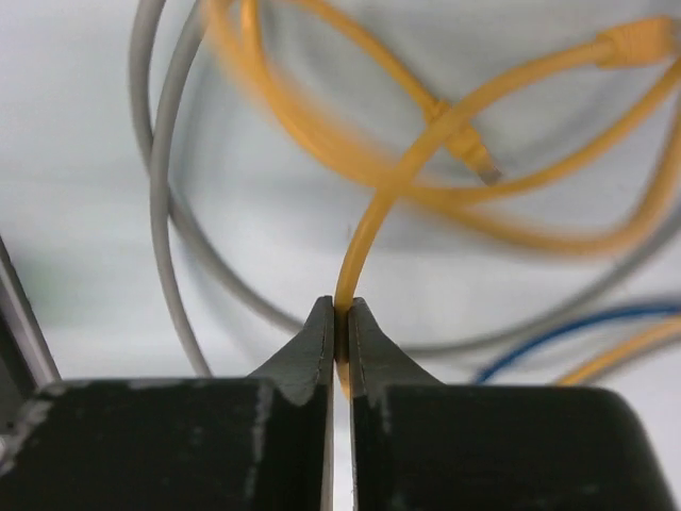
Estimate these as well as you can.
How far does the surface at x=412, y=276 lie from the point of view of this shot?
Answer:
around 21.1 cm
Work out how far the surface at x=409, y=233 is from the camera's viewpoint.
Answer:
around 19.9 cm
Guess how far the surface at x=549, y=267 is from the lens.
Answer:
around 21.0 cm
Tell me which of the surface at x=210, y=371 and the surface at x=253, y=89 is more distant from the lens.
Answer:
the surface at x=210, y=371
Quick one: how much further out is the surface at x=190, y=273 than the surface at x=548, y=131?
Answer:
around 3.2 cm
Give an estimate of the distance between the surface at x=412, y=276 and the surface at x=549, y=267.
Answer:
around 7.0 cm
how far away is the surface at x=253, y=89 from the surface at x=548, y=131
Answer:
around 12.4 cm
